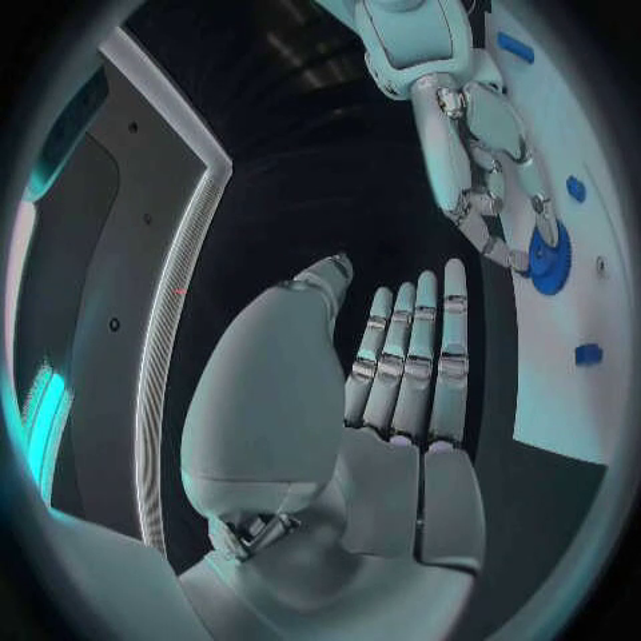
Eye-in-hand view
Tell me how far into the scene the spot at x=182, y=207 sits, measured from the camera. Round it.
Approx. 113 centimetres.
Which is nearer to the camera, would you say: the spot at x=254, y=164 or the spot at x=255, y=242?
The spot at x=255, y=242.
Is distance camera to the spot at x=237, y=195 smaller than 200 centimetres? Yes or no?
Yes.
